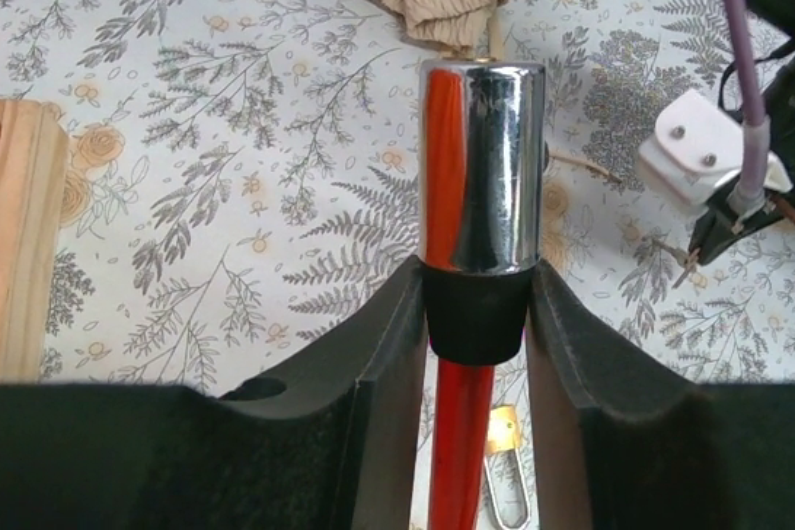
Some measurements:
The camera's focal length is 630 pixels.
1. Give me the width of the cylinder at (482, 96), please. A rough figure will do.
2 centimetres
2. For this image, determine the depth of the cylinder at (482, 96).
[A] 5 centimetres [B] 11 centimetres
[B] 11 centimetres
